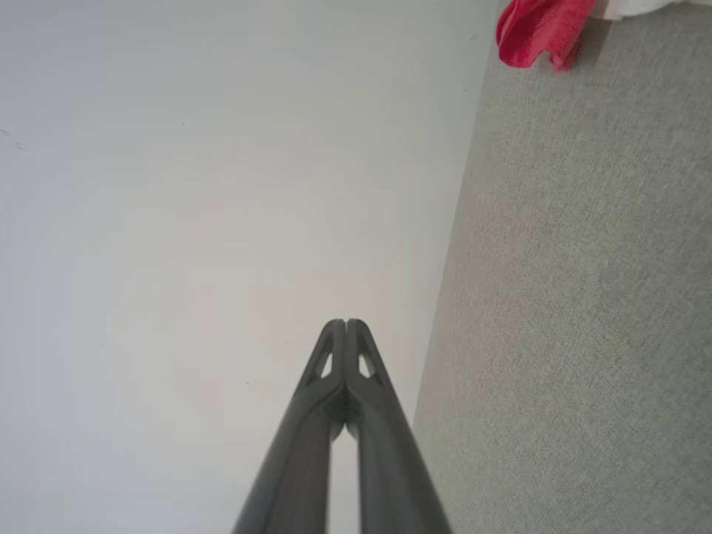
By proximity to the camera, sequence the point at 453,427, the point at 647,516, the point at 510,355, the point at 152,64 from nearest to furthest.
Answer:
the point at 647,516
the point at 510,355
the point at 453,427
the point at 152,64

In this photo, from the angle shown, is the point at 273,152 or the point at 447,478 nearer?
the point at 447,478

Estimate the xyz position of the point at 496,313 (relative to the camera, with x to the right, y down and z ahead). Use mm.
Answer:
(100, 33, 262)

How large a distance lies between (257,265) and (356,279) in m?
0.176

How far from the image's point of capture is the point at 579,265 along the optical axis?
184 millimetres

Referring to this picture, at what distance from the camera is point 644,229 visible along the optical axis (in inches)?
5.88

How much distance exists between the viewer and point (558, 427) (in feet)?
0.630

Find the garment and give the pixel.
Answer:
(541, 30)

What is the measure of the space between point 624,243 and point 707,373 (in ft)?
0.195

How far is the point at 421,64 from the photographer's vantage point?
0.540 meters

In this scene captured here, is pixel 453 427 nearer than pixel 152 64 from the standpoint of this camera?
Yes

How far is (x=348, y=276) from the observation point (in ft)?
2.158

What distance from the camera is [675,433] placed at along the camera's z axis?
0.131 meters

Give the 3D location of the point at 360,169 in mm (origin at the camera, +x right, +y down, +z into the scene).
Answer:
(5, -154, 593)

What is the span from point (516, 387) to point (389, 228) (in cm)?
43.2

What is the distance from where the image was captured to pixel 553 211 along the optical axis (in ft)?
0.681

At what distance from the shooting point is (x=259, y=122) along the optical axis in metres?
0.552

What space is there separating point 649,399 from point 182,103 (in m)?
0.604
